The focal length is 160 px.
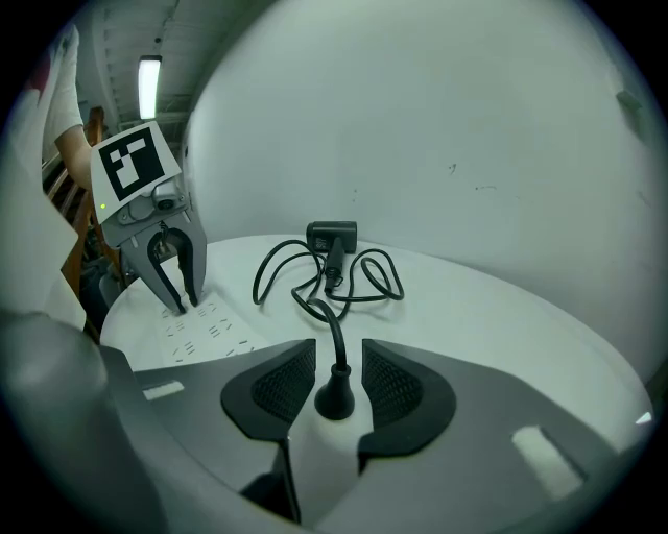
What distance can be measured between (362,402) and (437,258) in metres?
0.360

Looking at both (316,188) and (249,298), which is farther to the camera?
(316,188)

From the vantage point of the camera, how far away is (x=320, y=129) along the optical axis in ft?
1.300

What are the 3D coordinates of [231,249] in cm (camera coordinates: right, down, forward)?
(-30.3, -4.0, 40.9)

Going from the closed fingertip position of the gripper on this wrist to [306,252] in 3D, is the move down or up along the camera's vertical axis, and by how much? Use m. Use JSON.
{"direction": "up", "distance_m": 0.077}

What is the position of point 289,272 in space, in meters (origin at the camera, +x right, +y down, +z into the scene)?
(-0.085, 0.017, 0.287)

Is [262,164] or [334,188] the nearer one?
[334,188]

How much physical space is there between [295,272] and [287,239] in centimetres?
22.3

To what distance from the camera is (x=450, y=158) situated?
0.253m

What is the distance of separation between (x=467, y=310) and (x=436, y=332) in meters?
0.082

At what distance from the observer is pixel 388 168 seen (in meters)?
0.340

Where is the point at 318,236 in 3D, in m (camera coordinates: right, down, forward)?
(-0.038, -0.062, 0.352)

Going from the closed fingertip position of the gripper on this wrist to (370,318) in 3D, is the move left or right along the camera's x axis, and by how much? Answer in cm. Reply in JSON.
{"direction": "right", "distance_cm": 4.9}

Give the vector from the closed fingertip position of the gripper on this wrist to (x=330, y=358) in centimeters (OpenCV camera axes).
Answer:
(0.2, 3.7, 3.0)

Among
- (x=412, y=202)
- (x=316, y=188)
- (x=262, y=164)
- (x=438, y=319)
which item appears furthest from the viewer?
(x=262, y=164)

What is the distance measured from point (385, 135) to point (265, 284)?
425 millimetres

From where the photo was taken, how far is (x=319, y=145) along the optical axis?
0.420 meters

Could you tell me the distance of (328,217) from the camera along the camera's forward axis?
19.75 inches

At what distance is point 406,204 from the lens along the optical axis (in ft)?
1.149

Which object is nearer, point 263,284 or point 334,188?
point 263,284

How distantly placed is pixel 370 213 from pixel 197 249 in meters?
0.388

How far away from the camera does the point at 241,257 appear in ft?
1.165

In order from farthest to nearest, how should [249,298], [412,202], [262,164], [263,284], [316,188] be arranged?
[262,164], [316,188], [412,202], [263,284], [249,298]

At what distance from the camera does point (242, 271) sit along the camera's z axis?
0.285 meters

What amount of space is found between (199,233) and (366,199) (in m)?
0.379

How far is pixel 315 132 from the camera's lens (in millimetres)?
410

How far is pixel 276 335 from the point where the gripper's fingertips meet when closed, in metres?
0.075
